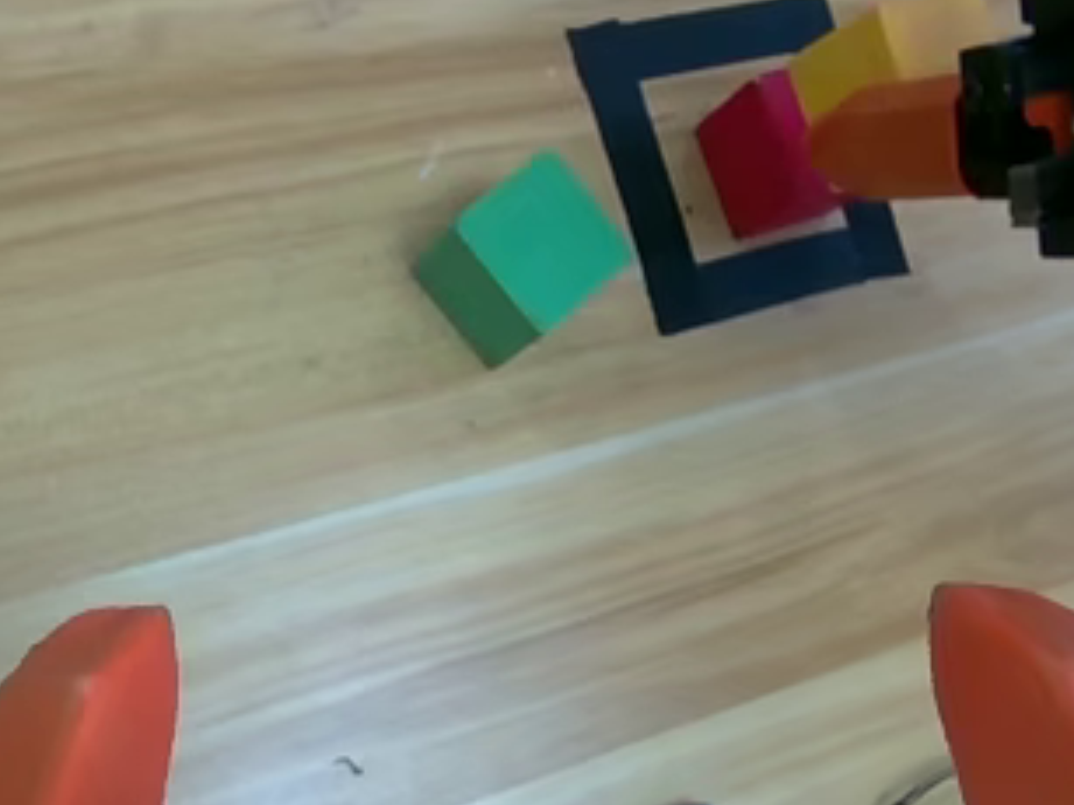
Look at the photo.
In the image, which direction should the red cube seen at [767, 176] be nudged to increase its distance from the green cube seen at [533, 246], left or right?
right
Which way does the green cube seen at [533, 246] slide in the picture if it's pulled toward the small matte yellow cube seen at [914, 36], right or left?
right
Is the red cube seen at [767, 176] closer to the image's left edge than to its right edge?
no
